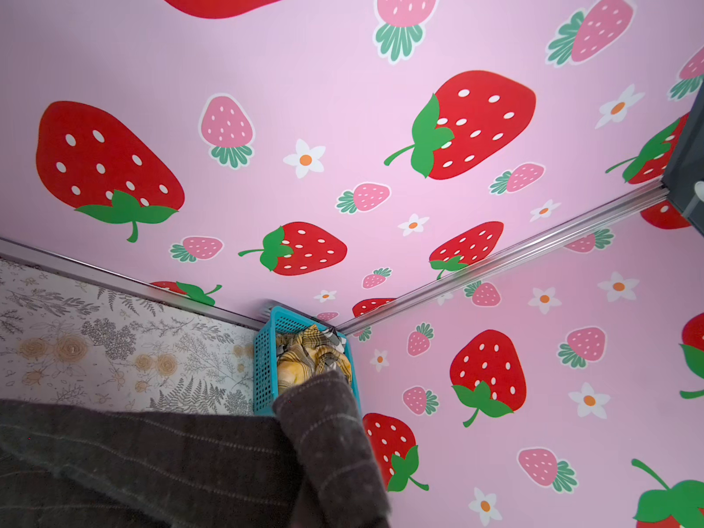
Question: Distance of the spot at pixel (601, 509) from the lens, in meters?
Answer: 0.545 m.

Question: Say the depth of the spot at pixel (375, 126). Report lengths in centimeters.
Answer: 43.3 cm.

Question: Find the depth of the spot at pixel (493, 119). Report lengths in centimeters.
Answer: 46.5 cm.

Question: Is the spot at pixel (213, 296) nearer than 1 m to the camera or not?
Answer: Yes.

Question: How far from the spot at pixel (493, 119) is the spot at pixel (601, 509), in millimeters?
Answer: 678 mm.

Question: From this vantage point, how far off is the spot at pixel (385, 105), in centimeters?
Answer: 41.1 cm.

